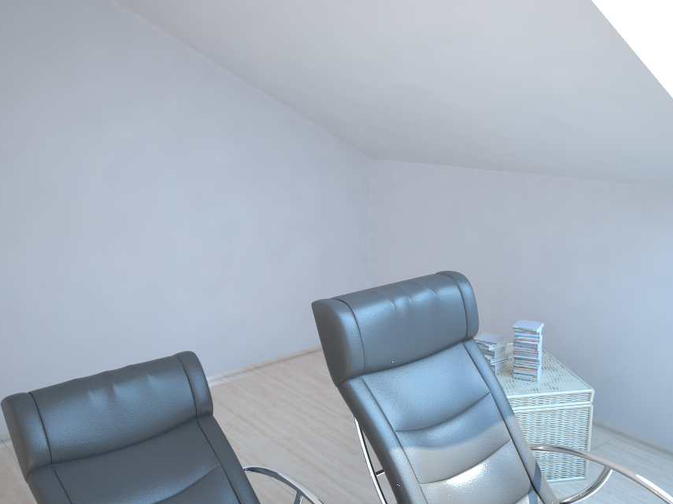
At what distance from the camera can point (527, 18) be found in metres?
2.55

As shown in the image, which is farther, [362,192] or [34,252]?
[362,192]

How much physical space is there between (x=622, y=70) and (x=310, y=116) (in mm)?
2709

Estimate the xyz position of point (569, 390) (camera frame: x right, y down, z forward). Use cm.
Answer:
(119, 71, 353)

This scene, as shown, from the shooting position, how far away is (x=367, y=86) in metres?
3.94

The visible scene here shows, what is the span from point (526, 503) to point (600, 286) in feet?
6.01

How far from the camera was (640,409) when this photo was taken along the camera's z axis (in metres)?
4.01

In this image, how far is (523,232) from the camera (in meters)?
4.48

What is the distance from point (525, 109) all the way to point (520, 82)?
0.99 ft

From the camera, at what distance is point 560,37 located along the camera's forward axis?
2.60 m

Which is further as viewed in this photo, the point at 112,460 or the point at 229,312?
the point at 229,312

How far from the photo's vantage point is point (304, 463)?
3872 mm

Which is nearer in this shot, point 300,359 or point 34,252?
point 34,252

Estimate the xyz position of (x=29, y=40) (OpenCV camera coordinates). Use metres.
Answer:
(-1.71, -1.18, 3.92)

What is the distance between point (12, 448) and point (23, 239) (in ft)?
4.02

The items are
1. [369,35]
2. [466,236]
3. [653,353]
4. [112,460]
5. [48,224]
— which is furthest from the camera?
[466,236]

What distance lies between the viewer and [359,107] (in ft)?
14.4

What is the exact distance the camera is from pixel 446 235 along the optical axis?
16.5 feet

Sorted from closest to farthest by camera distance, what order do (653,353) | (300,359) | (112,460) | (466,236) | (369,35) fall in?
1. (112,460)
2. (369,35)
3. (653,353)
4. (466,236)
5. (300,359)

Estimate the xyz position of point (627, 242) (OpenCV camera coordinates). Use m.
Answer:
(1.66, -0.06, 3.92)

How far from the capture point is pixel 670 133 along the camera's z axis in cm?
303

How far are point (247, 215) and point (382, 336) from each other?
2552 millimetres

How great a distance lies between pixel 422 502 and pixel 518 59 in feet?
5.94
